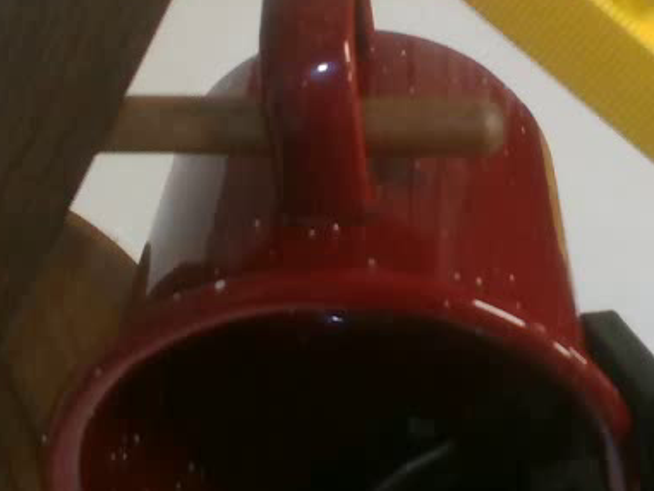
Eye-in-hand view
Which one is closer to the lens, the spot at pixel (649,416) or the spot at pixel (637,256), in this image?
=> the spot at pixel (649,416)
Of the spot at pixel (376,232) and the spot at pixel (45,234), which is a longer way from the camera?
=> the spot at pixel (45,234)
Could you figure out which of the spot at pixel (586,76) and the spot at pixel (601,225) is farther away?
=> the spot at pixel (586,76)
